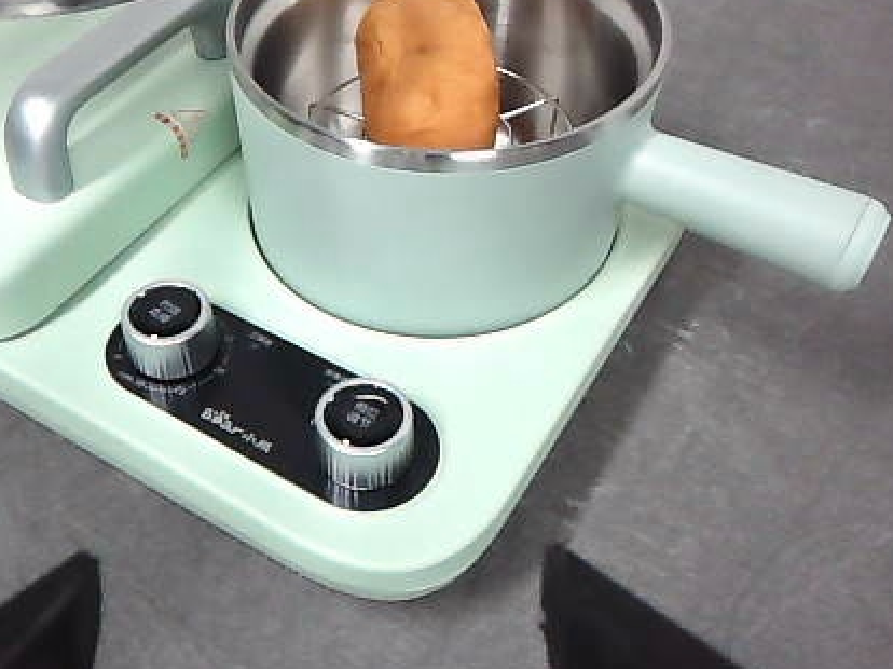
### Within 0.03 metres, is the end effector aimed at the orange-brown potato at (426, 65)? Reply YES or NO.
NO

